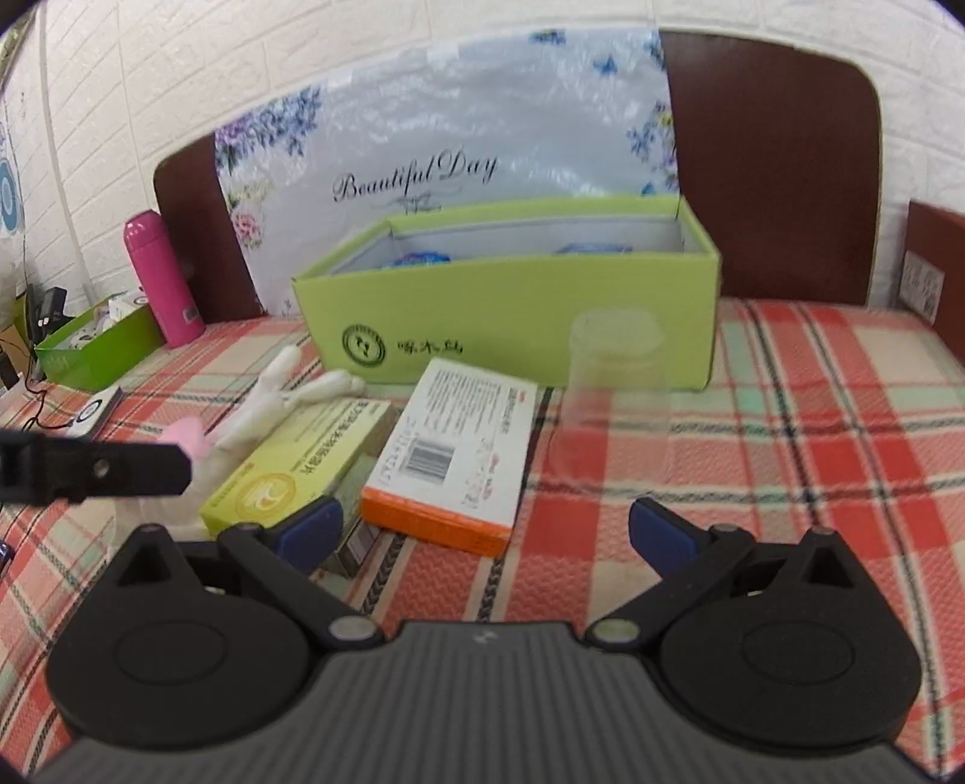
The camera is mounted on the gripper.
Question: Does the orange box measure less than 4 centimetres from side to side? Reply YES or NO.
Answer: NO.

